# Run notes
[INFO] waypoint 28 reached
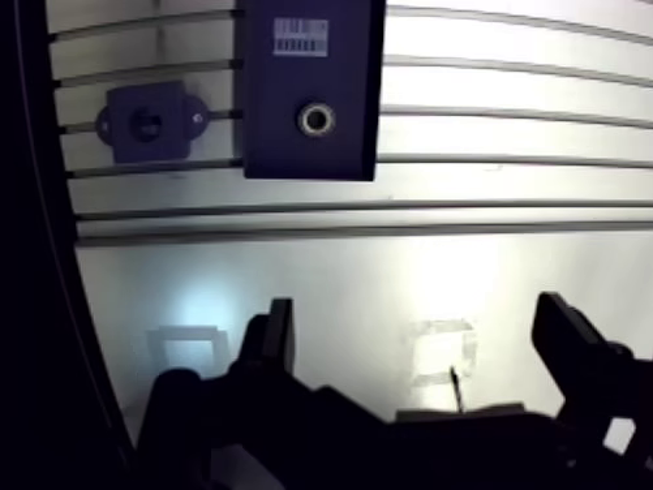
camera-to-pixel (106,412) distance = 60.4 cm.
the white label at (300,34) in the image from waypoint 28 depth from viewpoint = 43.9 cm.
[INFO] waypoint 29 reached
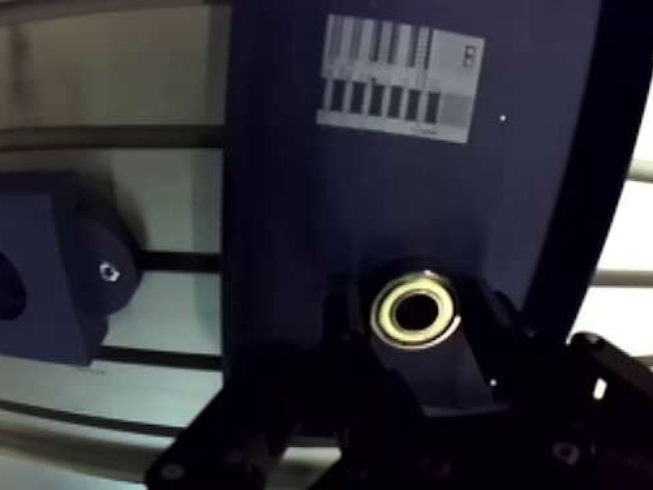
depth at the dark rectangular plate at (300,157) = 16.2 cm.
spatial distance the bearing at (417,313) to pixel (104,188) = 12.6 cm.
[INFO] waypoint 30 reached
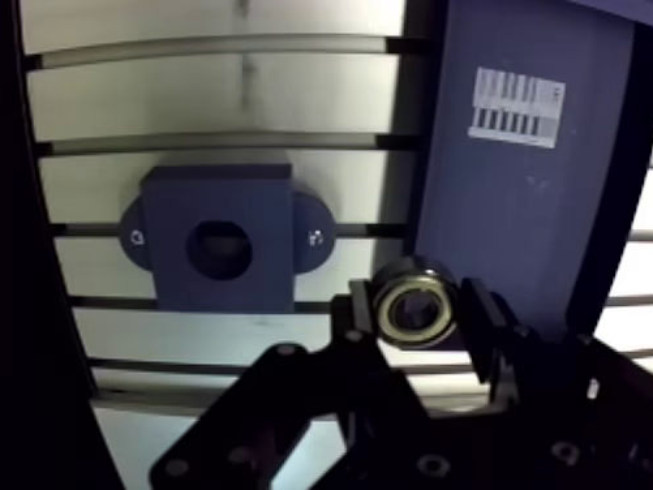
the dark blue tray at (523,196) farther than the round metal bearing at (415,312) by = 7.7 cm.
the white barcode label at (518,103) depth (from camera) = 23.5 cm.
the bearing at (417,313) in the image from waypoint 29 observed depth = 18.2 cm.
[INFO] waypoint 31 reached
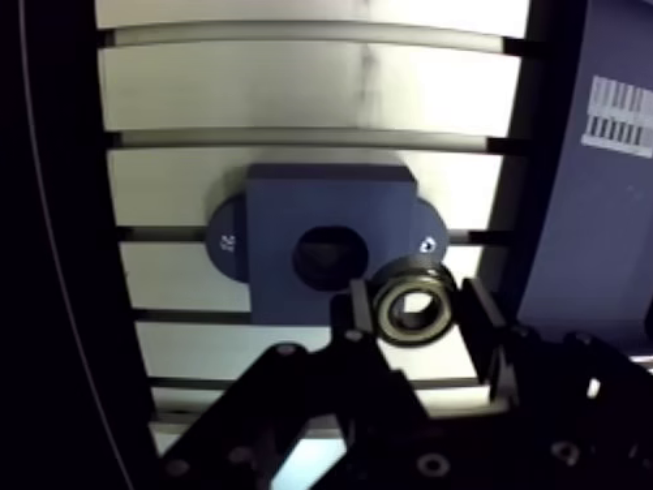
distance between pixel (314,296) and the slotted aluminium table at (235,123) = 8.9 cm.
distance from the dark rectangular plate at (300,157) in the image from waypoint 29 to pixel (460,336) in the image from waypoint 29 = 9.8 cm.
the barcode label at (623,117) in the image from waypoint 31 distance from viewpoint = 21.9 cm.
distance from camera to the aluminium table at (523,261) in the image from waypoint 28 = 54.2 cm.
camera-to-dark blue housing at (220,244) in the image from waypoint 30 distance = 26.3 cm.
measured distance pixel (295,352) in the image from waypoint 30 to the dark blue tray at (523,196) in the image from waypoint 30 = 18.3 cm.
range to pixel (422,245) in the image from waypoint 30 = 27.0 cm.
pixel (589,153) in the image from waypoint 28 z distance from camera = 50.3 cm.
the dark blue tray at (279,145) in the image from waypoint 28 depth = 48.3 cm.
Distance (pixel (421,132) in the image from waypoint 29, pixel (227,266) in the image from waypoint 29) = 7.6 cm.
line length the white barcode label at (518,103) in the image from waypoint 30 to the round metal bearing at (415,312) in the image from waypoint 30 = 12.9 cm.
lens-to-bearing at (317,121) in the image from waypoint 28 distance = 47.3 cm.
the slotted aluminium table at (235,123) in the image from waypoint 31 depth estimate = 22.1 cm.
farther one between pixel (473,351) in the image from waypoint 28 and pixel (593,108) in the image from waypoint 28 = Pixel (473,351) in the image from waypoint 28.
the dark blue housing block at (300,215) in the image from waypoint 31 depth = 21.8 cm.
